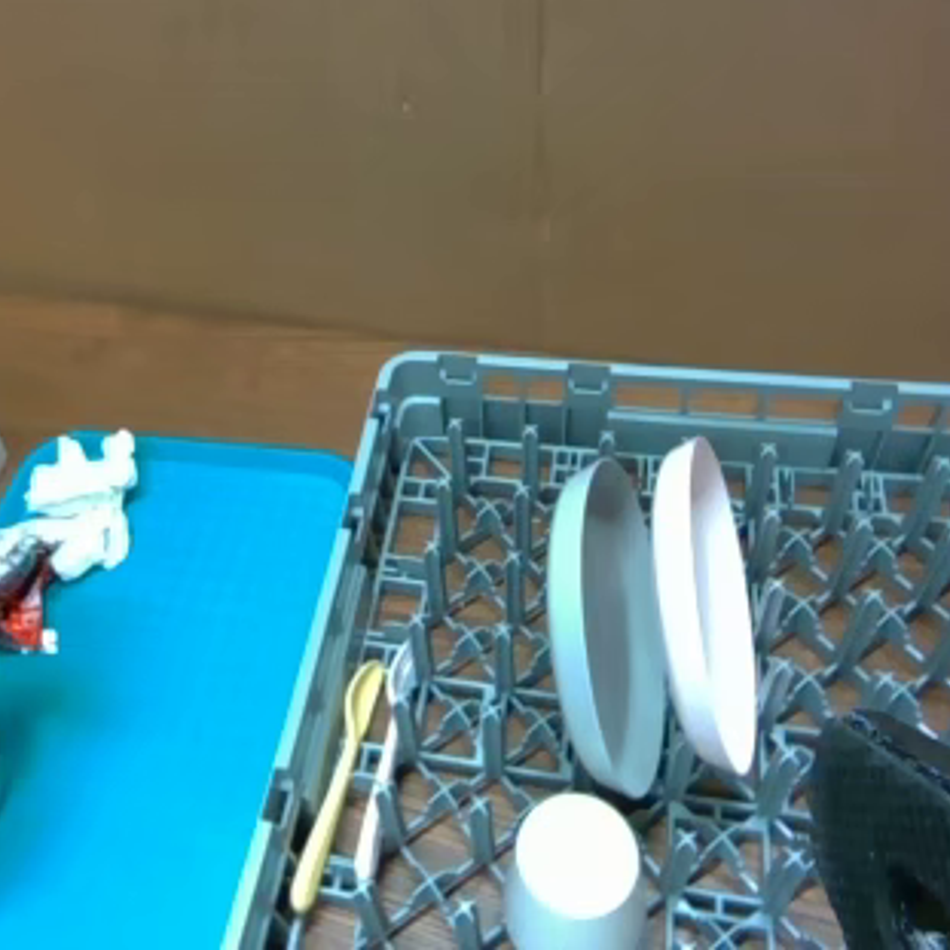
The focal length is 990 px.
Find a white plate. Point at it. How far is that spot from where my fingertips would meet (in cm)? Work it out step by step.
Where the fingertips would meet: at (342, 758), depth ~ 9.5 cm
White plate: at (603, 725), depth ~ 50.6 cm
Ahead = object depth - fingertip depth = 50.6 - 9.5 = 41.1 cm
Right of the fingertips ~ 13.2 cm
Down from the fingertips ~ 13.4 cm
Straight-line distance = sqrt(ahead**2 + right**2 + down**2) = sqrt(41.1**2 + 13.2**2 + 13.4**2) = 45.2 cm
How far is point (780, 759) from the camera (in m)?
0.574
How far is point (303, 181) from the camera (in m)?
0.813
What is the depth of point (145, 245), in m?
0.934
